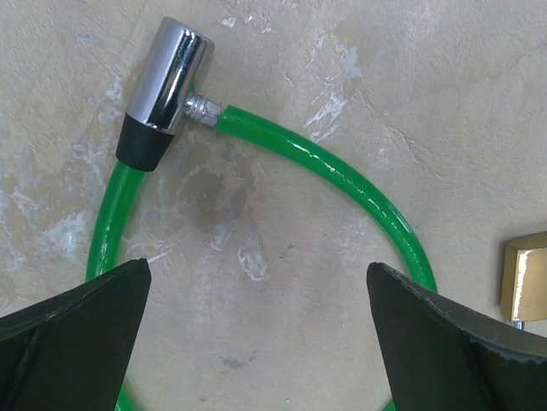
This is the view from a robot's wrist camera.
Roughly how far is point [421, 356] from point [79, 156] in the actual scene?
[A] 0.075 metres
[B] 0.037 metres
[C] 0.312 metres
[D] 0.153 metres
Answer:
D
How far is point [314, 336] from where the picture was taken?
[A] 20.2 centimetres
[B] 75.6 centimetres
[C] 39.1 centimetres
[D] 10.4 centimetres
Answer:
A
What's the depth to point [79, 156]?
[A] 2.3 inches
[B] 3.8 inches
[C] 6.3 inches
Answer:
C
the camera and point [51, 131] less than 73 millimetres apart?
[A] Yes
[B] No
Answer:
B
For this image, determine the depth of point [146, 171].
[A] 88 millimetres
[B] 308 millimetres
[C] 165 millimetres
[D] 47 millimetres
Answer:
C
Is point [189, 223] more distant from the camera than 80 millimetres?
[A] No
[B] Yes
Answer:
B
